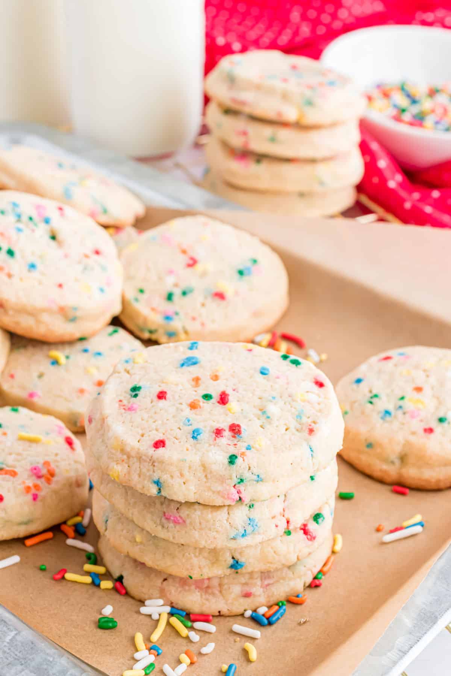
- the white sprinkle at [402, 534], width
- 0.2 cm
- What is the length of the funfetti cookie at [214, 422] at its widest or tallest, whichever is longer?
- 6.0 cm
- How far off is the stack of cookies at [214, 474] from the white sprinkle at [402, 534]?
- 7.1 cm
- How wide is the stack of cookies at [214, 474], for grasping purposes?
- 6.3 cm
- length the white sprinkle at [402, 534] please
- 1.1 cm
